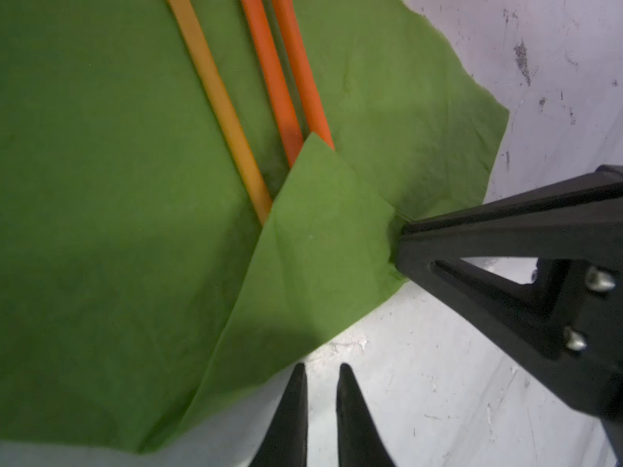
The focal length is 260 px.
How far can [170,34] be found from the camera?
0.294ft

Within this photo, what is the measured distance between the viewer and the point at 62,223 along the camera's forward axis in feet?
0.257

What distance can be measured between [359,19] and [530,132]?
15.1cm

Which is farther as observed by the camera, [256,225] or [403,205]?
[403,205]

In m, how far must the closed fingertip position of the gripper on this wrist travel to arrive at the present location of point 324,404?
0.026

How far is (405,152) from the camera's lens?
4.87 inches

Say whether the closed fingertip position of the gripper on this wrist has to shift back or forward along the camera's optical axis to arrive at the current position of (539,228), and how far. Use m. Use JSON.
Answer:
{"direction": "back", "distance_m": 0.017}

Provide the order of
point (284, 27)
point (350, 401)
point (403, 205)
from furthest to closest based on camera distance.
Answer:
point (403, 205)
point (284, 27)
point (350, 401)

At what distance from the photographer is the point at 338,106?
0.111 metres

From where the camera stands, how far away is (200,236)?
92 mm

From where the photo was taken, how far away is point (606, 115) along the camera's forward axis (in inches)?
8.85

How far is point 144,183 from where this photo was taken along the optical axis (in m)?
0.086

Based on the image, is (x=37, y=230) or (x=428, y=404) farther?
(x=428, y=404)

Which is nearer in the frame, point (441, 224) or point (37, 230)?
point (37, 230)

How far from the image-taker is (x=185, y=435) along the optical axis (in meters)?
0.093

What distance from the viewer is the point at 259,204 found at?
0.317 feet

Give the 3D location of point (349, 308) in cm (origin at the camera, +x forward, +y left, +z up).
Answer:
(11.2, -1.6, -3.0)

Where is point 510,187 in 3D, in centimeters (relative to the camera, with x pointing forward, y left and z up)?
(16.7, -13.2, 2.8)

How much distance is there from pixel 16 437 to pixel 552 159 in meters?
0.301

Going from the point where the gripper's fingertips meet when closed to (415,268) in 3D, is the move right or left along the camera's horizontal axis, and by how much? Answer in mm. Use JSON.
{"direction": "right", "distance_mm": 41}

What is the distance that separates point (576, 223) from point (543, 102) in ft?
0.568

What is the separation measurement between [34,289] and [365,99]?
0.420 feet

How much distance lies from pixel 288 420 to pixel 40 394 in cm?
6.8

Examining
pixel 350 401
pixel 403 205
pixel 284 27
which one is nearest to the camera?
pixel 350 401

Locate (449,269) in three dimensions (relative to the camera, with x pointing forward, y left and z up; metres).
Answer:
(0.113, -0.061, -0.015)

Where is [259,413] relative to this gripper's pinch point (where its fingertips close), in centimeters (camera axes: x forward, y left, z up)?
(0.8, 2.4, -1.4)

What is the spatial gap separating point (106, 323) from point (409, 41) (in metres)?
0.161
